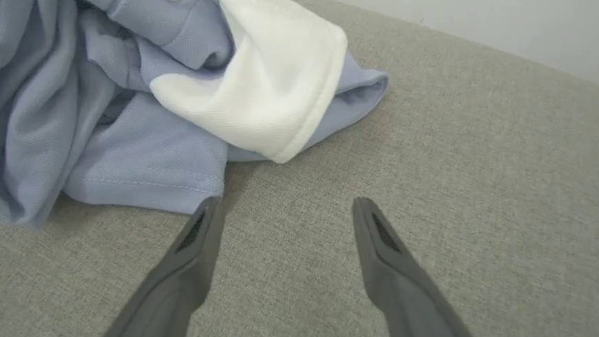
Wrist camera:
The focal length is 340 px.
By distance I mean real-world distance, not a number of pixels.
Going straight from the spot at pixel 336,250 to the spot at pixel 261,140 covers 6.4 cm.
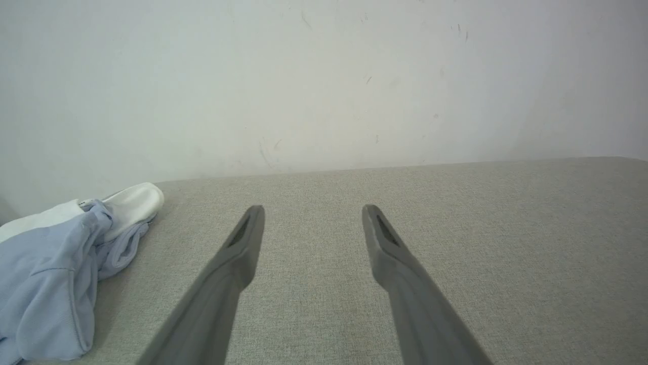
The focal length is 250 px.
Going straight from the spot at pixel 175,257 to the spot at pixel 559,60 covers 74.8 cm.
